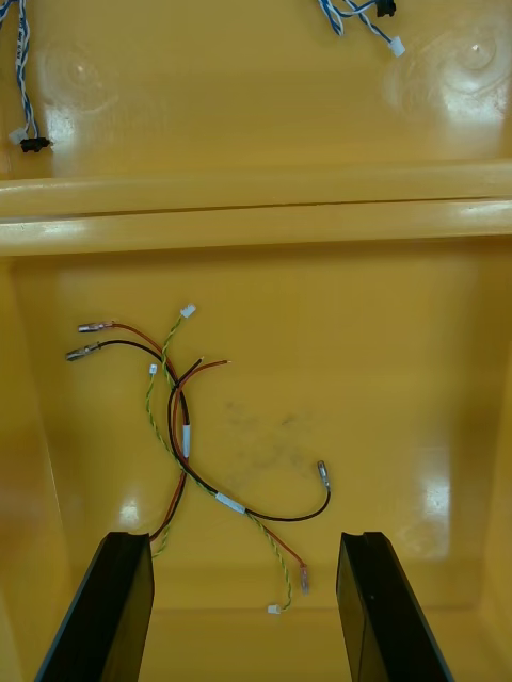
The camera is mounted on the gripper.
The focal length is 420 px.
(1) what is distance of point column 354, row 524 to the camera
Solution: 0.291 m
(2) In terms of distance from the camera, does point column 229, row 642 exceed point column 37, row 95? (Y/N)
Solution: Y
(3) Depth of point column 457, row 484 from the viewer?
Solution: 0.281 m
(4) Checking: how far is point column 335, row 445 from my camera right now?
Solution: 0.275 m
